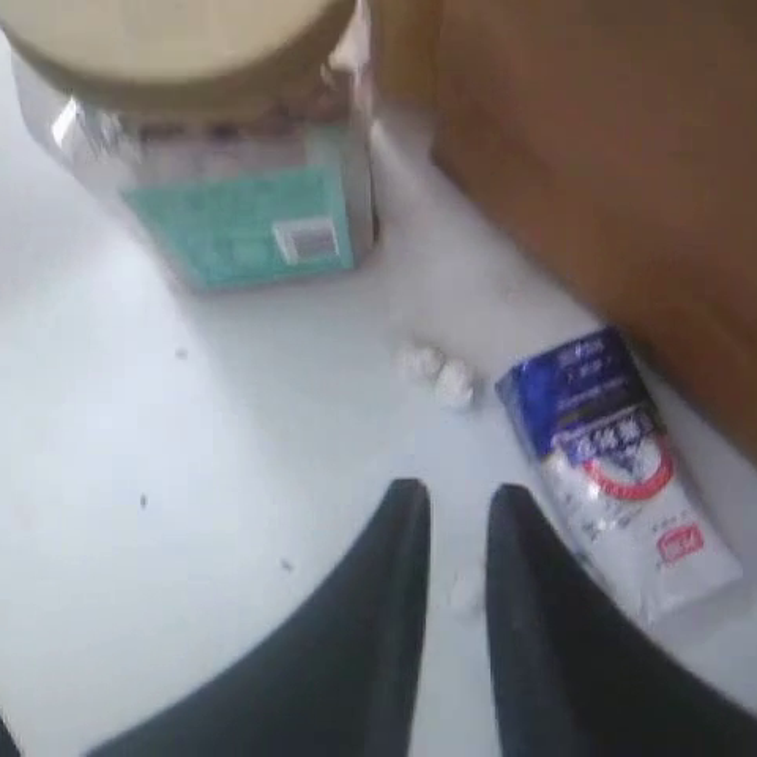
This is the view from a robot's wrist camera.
> How far forward of the tool tip is the tan round lid @ column 190, row 55, along the tool axis? (in centimeters) Tell me briefly.
8.9 centimetres more.
> In this picture, the tan round lid @ column 190, row 55 is left of the gripper or right? Tell me briefly.
Left, no doubt.
